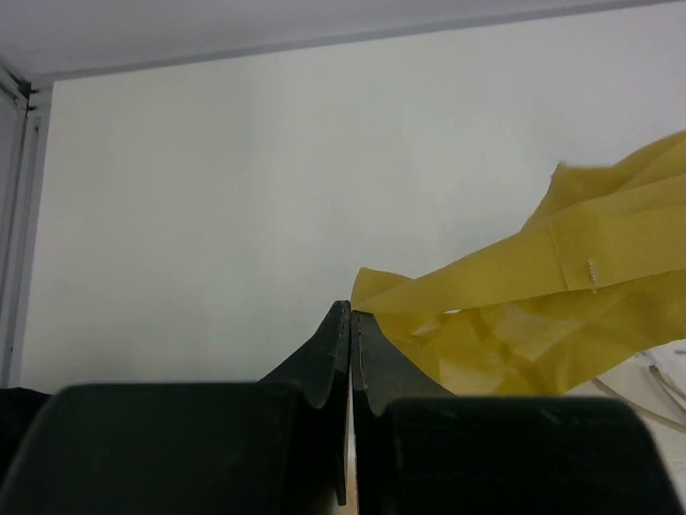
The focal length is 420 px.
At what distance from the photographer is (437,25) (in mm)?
594

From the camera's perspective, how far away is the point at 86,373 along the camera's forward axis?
442mm

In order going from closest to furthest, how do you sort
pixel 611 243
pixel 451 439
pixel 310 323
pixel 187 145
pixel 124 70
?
pixel 451 439 → pixel 611 243 → pixel 310 323 → pixel 187 145 → pixel 124 70

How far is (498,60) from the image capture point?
0.569 m

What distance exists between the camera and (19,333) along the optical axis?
46.1 centimetres

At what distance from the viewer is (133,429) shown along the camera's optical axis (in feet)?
0.105

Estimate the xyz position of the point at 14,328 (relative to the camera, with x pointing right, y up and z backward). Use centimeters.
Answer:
(-37.5, -7.9, -46.4)

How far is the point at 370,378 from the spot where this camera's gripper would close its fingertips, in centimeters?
6.9

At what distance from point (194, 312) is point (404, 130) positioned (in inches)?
13.27

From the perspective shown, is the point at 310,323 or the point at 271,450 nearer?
the point at 271,450

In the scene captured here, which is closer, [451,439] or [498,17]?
[451,439]

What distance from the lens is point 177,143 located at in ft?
1.760

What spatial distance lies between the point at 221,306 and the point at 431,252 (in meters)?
0.243

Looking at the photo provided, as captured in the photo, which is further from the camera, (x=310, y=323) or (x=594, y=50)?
(x=594, y=50)

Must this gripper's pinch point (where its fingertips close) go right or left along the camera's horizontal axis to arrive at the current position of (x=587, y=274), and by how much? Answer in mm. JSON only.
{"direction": "right", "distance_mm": 72}

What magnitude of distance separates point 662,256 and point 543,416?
4.89 inches

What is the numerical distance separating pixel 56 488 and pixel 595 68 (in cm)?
69.5

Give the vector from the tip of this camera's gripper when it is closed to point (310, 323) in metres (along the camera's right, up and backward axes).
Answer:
(-0.042, -0.051, -0.305)

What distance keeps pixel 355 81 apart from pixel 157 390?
0.586 meters

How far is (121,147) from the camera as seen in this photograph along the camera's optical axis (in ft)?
1.761

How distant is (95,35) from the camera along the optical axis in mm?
548

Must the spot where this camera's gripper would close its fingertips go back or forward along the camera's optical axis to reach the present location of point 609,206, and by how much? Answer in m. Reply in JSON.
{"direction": "back", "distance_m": 0.020}

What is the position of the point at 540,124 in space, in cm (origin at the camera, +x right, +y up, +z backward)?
(24.6, 17.0, -53.2)

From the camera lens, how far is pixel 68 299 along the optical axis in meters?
0.470

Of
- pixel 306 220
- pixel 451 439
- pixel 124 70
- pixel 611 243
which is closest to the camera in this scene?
pixel 451 439

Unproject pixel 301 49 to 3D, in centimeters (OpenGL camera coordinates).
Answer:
(-6.6, 29.2, -58.4)

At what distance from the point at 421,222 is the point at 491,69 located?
9.91 inches
